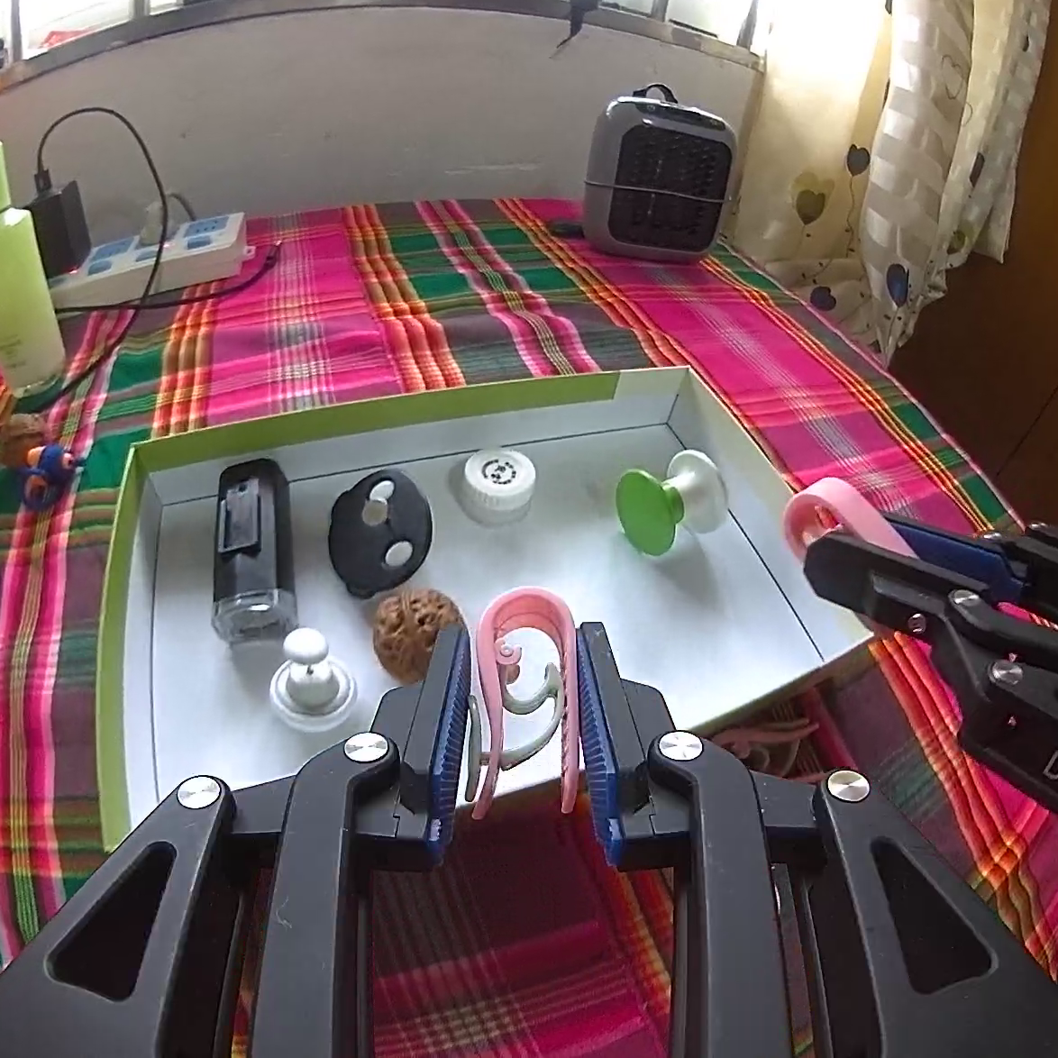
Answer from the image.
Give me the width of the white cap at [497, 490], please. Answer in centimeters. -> 2.7
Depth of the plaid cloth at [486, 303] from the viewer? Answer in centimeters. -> 32.5
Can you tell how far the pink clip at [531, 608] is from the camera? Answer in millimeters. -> 118
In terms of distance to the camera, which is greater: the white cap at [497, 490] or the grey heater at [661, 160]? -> grey heater
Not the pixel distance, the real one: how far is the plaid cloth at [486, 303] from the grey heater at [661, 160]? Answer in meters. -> 0.182
